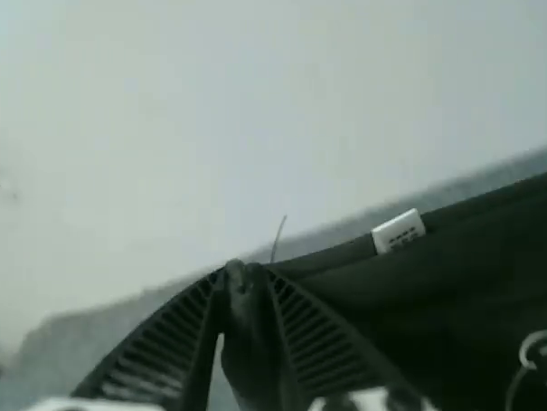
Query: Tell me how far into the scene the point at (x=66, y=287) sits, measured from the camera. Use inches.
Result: About 20.2 inches
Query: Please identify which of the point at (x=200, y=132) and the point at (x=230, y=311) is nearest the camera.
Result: The point at (x=230, y=311)
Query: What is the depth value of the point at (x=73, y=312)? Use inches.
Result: About 20.9 inches
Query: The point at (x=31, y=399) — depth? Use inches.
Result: About 17.4 inches
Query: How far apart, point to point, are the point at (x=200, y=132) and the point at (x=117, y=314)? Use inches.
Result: About 10.3 inches
